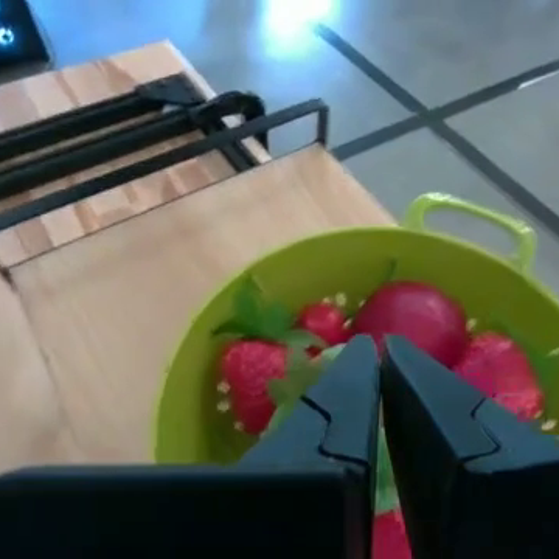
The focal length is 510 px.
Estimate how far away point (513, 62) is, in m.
2.248
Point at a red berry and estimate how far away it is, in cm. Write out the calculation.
Position in the image: (252, 364)
Opposite edges: (241, 423), (257, 340)
Size in pixels = sqrt((257 - 241)^2 + (423 - 340)^2) = 85 px
True size: about 3.0 cm
Depth = focal length * true size / size in pixels = 510 * 3.0 / 85 = 18.0 cm
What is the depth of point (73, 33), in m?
2.180
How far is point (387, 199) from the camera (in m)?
1.713
